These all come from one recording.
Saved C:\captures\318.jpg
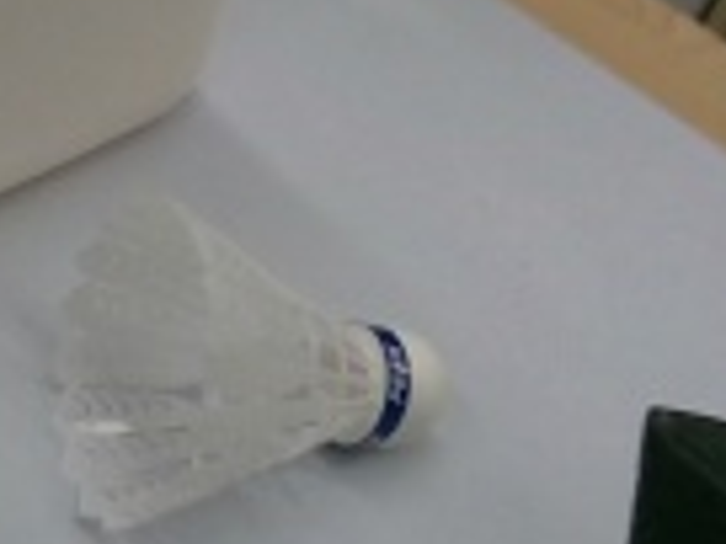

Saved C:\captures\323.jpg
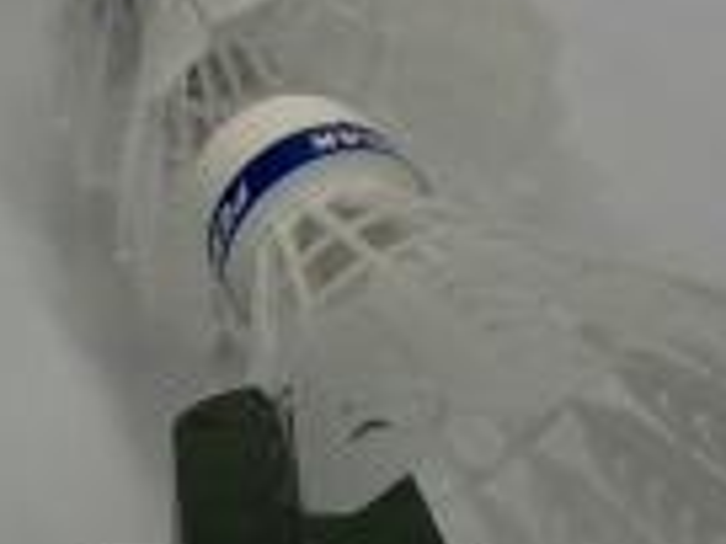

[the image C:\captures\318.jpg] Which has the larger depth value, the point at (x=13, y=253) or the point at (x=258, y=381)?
the point at (x=13, y=253)
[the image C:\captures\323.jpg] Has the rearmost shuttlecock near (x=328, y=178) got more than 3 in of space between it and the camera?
yes
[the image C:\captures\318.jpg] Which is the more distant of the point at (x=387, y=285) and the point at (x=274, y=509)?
the point at (x=387, y=285)
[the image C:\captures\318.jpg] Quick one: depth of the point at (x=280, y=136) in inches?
12.9 in
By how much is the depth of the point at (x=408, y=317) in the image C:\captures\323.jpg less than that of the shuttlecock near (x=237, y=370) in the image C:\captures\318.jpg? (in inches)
5.0 in
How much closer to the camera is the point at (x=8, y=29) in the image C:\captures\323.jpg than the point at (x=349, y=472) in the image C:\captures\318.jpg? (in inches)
1.5 in
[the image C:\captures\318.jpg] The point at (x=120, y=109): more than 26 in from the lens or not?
no
